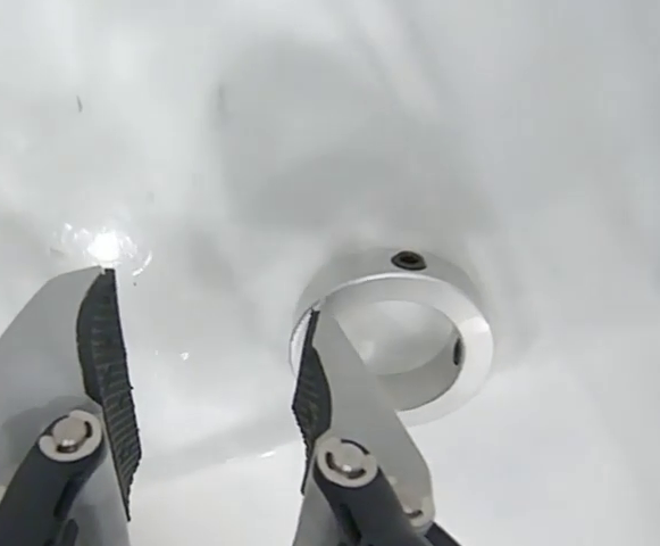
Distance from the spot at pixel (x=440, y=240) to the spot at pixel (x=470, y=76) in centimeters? About 3.7 cm.
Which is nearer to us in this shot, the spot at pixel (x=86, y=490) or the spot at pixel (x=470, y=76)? The spot at pixel (x=86, y=490).
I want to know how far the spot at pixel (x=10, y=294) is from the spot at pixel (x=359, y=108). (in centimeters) About 11.0 cm.
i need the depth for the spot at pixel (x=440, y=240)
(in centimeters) About 14.1 cm.
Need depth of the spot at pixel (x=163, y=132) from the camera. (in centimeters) About 12.6 cm.
